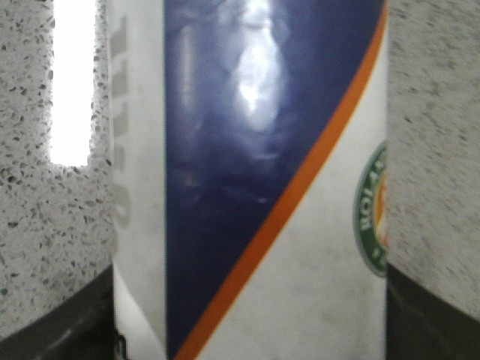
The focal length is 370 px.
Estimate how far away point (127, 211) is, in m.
0.067
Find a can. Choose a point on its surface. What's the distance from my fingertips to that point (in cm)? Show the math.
Where the fingertips would meet: pixel (247, 272), depth ≈ 11.7 cm
Can: pixel (249, 103), depth ≈ 6.1 cm
Forward = object depth − fingertip depth = 6.1 − 11.7 = -5.6 cm
Right of the fingertips ≈ -0.1 cm
Down from the fingertips ≈ -4.3 cm
Straight-line distance = √(forward² + right² + down²) = √((-5.6)² + (-0.1)² + (-4.3)²) = 7.1 cm
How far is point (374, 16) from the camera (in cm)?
6.6
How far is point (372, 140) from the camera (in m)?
0.067
